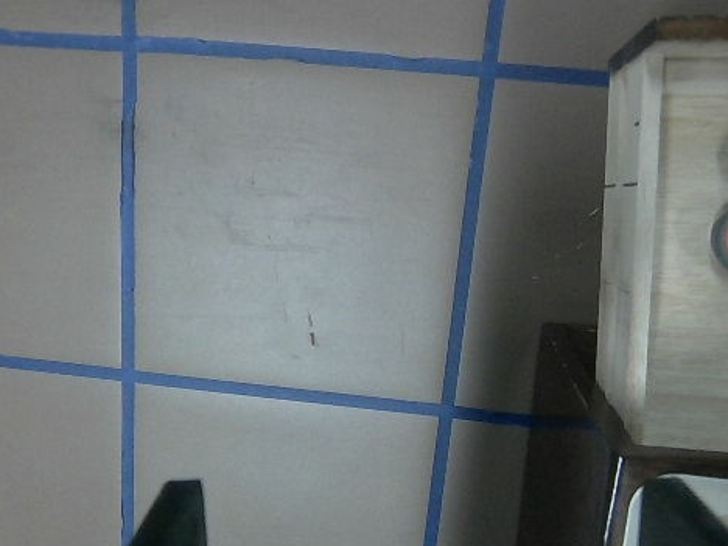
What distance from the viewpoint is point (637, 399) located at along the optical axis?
32.4cm

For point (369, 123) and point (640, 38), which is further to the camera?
point (369, 123)

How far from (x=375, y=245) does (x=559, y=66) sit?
0.543 ft

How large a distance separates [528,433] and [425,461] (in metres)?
0.08

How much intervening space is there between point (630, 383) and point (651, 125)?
0.11 metres

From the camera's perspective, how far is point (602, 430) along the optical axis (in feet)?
1.05

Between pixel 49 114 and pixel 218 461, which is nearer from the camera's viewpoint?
pixel 49 114

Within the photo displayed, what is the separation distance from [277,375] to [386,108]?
204mm

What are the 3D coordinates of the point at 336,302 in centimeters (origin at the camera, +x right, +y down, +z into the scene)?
(-1.9, 2.1, 51.4)

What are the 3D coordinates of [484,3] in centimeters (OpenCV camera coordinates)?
(7.6, -17.0, 46.7)

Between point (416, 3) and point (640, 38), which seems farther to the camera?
point (416, 3)

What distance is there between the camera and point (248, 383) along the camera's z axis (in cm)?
53.3

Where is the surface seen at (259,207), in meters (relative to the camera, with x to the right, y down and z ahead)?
(-0.073, -0.045, 0.507)

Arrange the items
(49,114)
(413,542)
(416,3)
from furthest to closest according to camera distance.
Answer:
1. (413,542)
2. (49,114)
3. (416,3)

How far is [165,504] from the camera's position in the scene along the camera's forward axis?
0.13 m

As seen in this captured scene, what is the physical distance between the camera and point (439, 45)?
0.47 meters

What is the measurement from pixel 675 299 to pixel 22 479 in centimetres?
49.5

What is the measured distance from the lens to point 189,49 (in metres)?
0.49

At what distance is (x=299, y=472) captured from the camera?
542 mm

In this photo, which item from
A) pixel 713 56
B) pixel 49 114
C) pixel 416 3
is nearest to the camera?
pixel 713 56

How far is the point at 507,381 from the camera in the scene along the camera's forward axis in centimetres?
51.2

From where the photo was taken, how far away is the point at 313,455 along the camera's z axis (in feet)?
1.77

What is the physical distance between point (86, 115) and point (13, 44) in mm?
67
